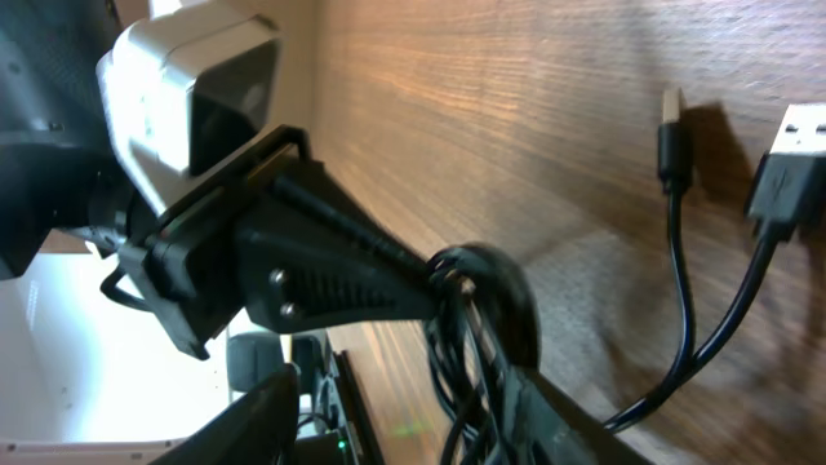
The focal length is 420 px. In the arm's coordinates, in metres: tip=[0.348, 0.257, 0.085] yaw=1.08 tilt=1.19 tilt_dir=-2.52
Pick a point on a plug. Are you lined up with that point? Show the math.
Plug: pixel (787, 198)
Where the gripper would land, going straight down: (686, 340)
Error right in the image ≈ 0.031 m
Error up in the image ≈ 0.044 m
Image right, in the arm's axes = (cos(yaw), sin(yaw)) = (cos(1.08), sin(1.08)) = (0.471, 0.882)
Image up, in the arm's axes = (-sin(yaw), cos(yaw)) = (-0.882, 0.471)
Move = error right · image right + error up · image up = 0.031 · (0.471, 0.882) + 0.044 · (-0.882, 0.471) = (-0.024, 0.048) m
Goal = tip + move = (0.348, 0.257) + (-0.024, 0.048) = (0.324, 0.305) m
Length of the move = √((-0.024)² + 0.048²) = 0.054 m
Lined up (within 0.02 m)? 0.054 ≥ 0.02, so no
